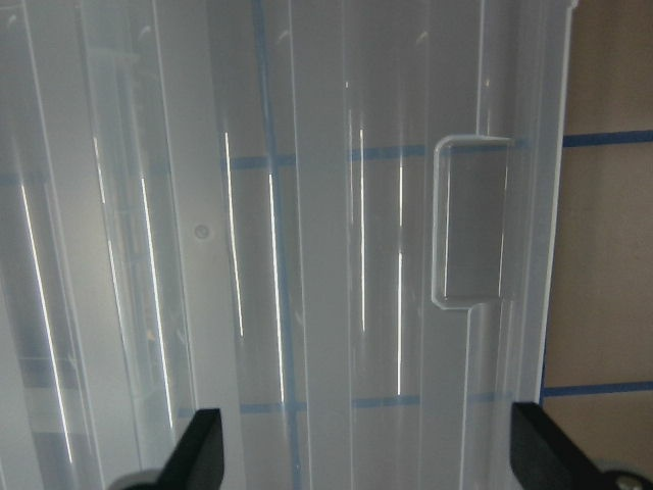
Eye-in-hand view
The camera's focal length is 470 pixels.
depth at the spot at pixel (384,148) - 0.407 m
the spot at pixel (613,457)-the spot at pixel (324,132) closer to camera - the spot at pixel (324,132)
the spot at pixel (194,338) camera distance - 0.449 m
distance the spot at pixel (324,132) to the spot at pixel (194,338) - 0.227 m
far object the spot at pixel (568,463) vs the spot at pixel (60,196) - the spot at pixel (60,196)
